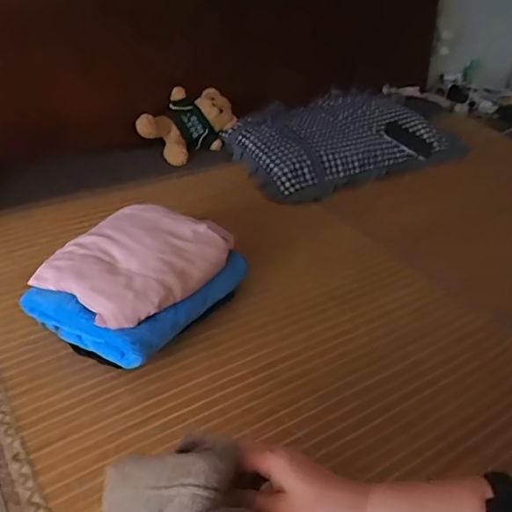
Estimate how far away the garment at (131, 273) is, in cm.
91.3
